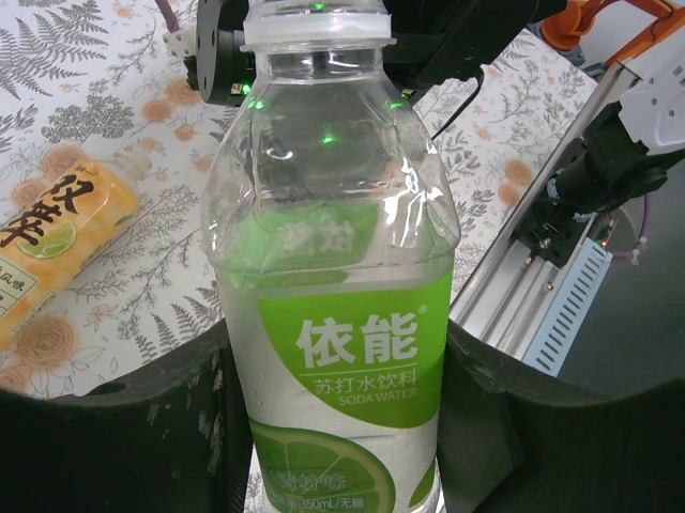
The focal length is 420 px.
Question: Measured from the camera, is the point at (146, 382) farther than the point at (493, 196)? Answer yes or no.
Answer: no

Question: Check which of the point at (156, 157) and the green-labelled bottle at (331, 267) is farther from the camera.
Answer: The point at (156, 157) is further away.

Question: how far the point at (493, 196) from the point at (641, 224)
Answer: Roughly 21.7 centimeters.

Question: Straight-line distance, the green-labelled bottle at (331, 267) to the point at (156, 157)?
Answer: roughly 40.1 centimeters

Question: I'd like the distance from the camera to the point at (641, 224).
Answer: About 54.6 centimeters.

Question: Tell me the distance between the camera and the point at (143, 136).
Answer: 43.1 centimeters or so.

